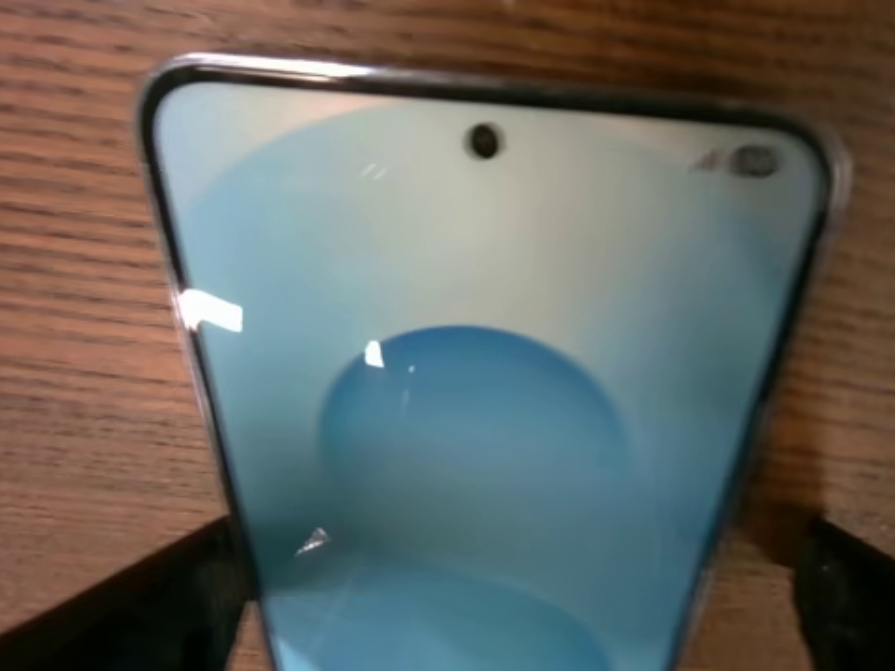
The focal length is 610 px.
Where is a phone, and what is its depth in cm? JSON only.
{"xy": [491, 261], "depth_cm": 7.2}
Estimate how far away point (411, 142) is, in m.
0.067
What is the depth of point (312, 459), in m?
0.085
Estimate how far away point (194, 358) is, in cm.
8.3
